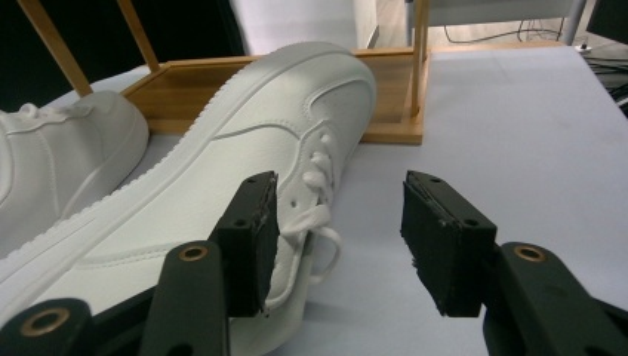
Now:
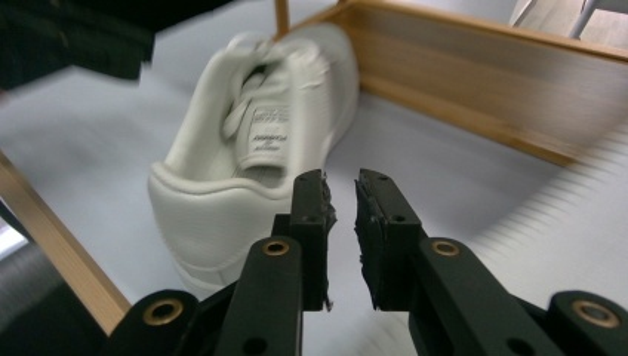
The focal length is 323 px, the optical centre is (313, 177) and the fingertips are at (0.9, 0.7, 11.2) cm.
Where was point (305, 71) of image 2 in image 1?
[7, 124]
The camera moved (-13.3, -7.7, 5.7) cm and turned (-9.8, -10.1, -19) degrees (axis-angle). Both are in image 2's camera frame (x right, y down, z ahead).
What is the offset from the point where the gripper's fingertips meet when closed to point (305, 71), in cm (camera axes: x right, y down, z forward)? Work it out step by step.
Same point in image 1: (7, 124)
Lens distortion: small
Without the rotation = (7, 124) rotated by (9.8, 10.1, 19) degrees = (123, -6)
Parallax in x = 123 - 305 = -182 px
Pixels from centre = 123 - 313 = -190 px
Depth = (focal length * move right - pixels from centre * move ahead) / parallax = (323 * (-13.3) - (-190) * 5.7) / (-182) = (-4295.9 - (-1083)) / (-182) = -3212.9 / (-182) = 17.7 cm
Right of the camera = (x - centre x) * depth / focal length = (305 - 313) * 17.7 / 323 = -0.4 cm
Down from the camera = (y - centre y) * depth / focal length = (71 - 177) * 17.7 / 323 = -5.8 cm
Offset = (right, down, depth) - fingertips = (-0.4, -5.8, 17.7) - (0.9, 0.7, 11.2) = (-1.3, -6.5, 6.5) cm
If I closed now, would that point be between the fingertips? no
